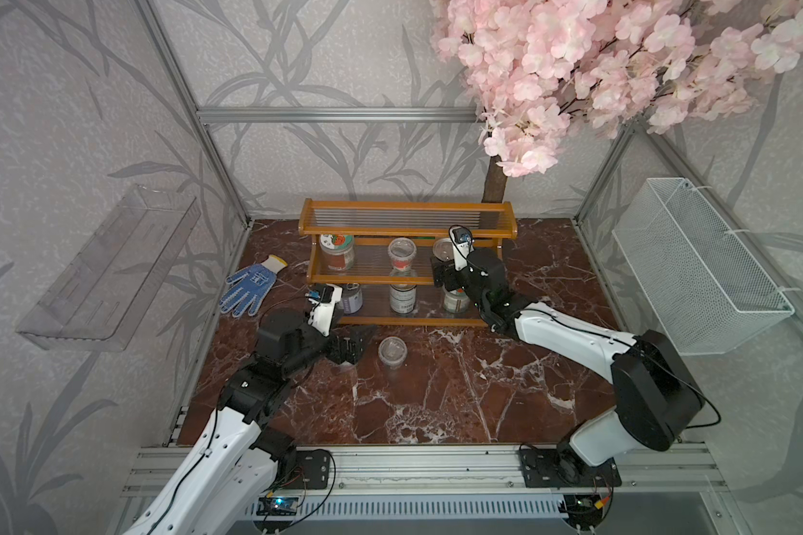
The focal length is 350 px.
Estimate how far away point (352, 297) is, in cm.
92.4
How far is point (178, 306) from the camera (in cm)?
92.3
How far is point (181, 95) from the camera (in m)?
0.895
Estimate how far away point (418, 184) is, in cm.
117.7
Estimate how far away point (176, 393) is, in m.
0.904
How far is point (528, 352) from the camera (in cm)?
92.4
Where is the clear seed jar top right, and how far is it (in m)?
(393, 351), 0.865 m
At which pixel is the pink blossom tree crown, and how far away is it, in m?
(530, 76), 0.516 m
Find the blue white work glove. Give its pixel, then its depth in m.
(249, 285), 1.055 m
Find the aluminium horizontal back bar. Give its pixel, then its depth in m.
(210, 115), 0.950 m
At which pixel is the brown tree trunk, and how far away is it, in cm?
(495, 185), 90.3 cm
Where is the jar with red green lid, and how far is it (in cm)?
(338, 249), 84.3 cm
